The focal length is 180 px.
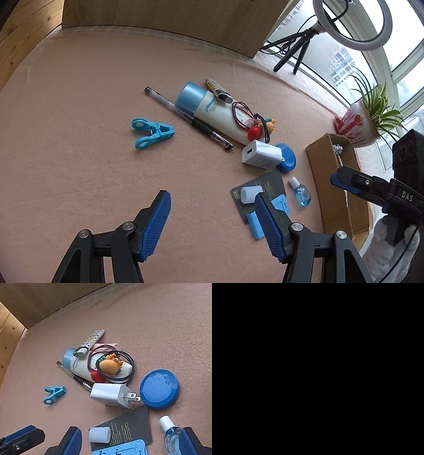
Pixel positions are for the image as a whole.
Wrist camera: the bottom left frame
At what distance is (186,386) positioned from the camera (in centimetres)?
19.8

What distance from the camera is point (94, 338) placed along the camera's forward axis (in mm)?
310

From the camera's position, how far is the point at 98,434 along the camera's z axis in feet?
0.743

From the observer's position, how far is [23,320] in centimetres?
60.2

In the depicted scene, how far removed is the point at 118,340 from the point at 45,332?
298 mm

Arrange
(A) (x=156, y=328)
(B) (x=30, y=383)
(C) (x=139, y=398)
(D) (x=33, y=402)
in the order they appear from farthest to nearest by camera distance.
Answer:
(B) (x=30, y=383)
(D) (x=33, y=402)
(A) (x=156, y=328)
(C) (x=139, y=398)

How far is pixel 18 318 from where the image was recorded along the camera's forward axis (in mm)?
599

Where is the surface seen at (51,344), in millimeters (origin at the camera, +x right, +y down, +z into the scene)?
(-139, -64, 447)

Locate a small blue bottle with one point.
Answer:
[173,441]

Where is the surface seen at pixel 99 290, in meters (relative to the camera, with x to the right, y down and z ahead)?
(-0.020, -0.203, 0.436)

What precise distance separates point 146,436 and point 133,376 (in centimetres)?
8.7

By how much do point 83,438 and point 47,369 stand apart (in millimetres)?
208

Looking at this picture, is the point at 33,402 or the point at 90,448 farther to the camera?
the point at 33,402

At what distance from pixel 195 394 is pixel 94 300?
33.0cm

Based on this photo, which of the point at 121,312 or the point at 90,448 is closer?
the point at 90,448

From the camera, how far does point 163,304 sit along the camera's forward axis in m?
0.279

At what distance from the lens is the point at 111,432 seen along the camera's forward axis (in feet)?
0.753

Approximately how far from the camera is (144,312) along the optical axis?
29.8 cm

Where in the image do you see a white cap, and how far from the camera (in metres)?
(99,434), 0.226 metres

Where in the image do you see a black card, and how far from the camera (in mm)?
(126, 428), 220 mm
